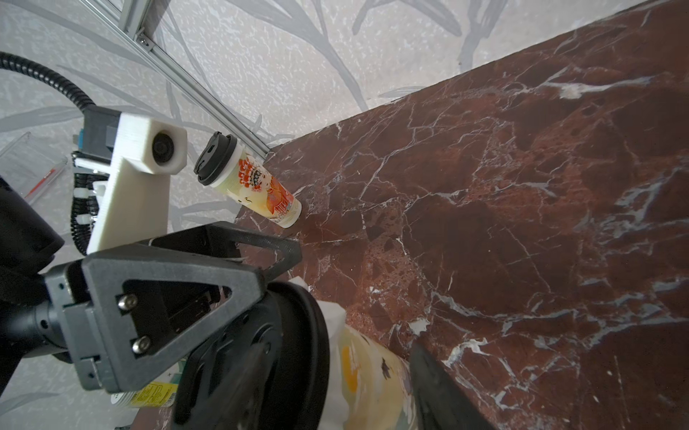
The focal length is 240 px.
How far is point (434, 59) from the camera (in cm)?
41.4
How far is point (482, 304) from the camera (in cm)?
22.6
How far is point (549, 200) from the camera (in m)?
0.23
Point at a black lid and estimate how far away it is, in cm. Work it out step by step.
Pixel: (214, 158)
Endpoints: (200, 182), (227, 135)
Span in the image = sqrt((227 - 200)**2 + (182 - 135)**2) = 54 px
True span ~ 8.2 cm
Distance from the camera = focal length * true span / span in the image = 240 * 8.2 / 54 = 36.4 cm
